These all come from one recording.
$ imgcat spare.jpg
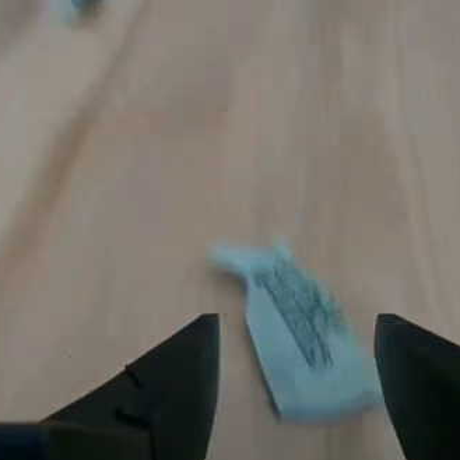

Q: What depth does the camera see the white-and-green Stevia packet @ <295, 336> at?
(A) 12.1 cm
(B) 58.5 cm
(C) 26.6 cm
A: A
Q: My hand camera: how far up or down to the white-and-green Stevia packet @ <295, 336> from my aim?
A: down: 0.8 cm
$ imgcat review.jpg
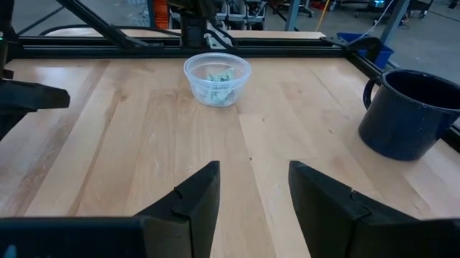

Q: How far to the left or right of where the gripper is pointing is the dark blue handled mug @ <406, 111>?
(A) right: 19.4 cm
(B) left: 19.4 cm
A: A
